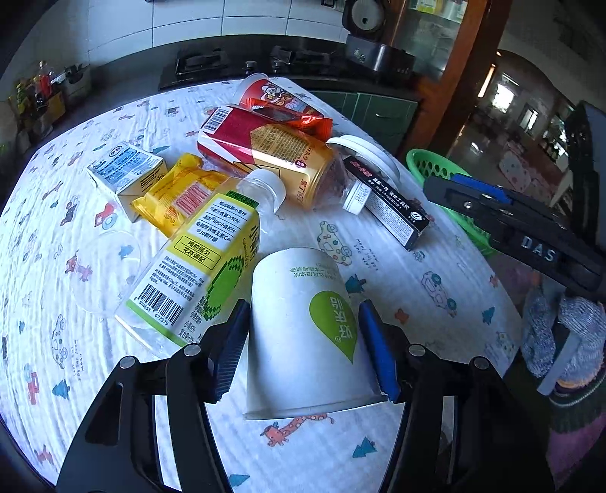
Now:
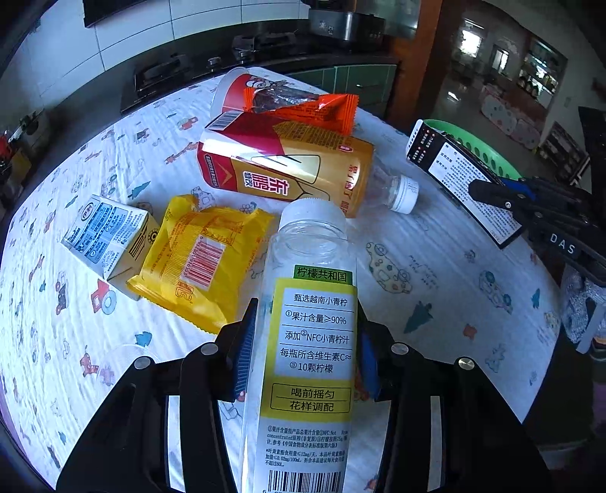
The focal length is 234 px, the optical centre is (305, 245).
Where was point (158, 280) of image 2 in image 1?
[156, 202]
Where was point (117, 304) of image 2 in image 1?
[116, 223]
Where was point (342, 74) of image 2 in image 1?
[363, 101]
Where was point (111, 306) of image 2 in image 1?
[110, 224]
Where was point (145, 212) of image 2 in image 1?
[161, 159]
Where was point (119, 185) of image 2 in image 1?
[144, 143]
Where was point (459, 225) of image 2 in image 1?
hidden
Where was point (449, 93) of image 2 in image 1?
[472, 144]
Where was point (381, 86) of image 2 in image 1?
[399, 120]
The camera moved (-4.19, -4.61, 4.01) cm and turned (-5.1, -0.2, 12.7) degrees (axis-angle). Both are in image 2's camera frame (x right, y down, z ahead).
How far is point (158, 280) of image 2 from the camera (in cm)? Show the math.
Same point in image 1: (156, 202)
Lens distortion: too large to triangulate
Depth ≈ 13.0 cm
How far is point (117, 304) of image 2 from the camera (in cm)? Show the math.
Same point in image 1: (116, 223)
Lens distortion: too large to triangulate
Depth ≈ 15.0 cm
